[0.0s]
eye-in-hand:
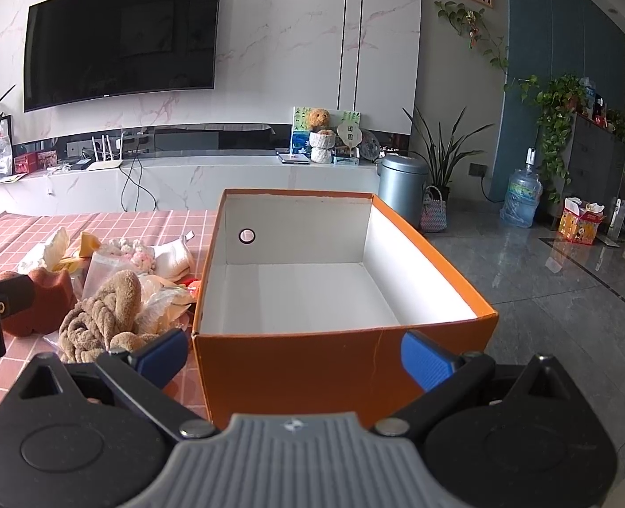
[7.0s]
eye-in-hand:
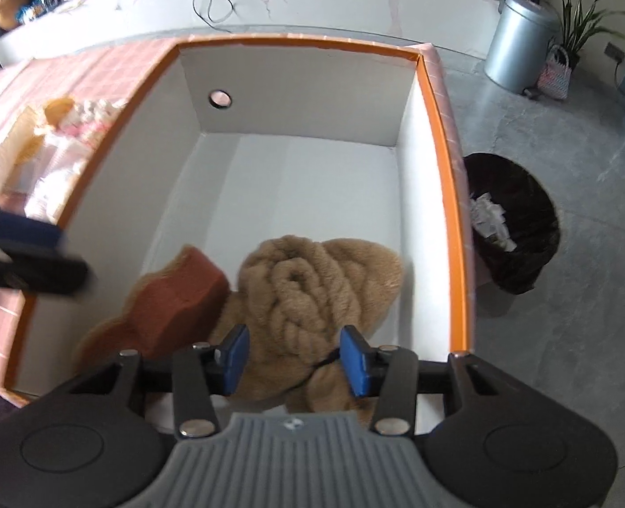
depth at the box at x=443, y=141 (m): 0.18
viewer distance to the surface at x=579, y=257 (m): 0.76
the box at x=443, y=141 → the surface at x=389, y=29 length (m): 1.42
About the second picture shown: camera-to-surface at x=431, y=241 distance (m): 0.19
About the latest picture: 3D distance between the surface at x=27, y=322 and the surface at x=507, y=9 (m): 1.56
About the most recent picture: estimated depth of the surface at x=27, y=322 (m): 0.13
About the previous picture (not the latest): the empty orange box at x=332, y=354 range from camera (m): 0.19
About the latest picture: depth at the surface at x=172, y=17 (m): 1.24
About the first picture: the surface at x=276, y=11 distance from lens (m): 1.49
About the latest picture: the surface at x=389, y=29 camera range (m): 1.22
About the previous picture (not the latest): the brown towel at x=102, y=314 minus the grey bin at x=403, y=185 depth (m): -1.36
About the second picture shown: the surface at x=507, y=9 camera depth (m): 0.87
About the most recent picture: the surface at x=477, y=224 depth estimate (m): 0.63
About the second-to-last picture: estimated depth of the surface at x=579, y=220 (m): 1.94
